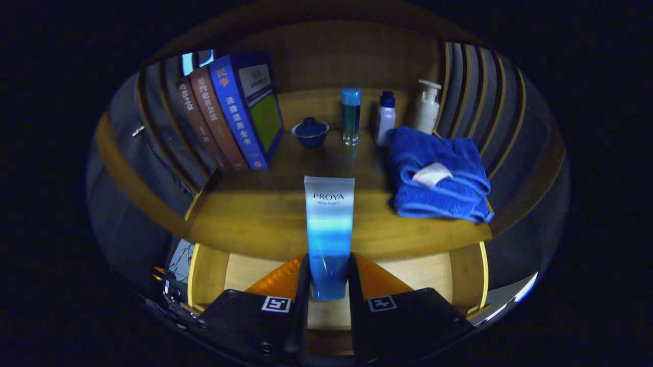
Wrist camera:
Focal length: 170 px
The distance separating point 420,119 and the countertop near 265,219 is roughly 38.5 centimeters.
By my estimate, the countertop near 265,219 is 24.6 centimeters from the camera.
The vector from point 265,165 to point 376,144 has a length of 25.1 centimeters.
The camera is separated from point 420,119 by 29.8 centimeters.
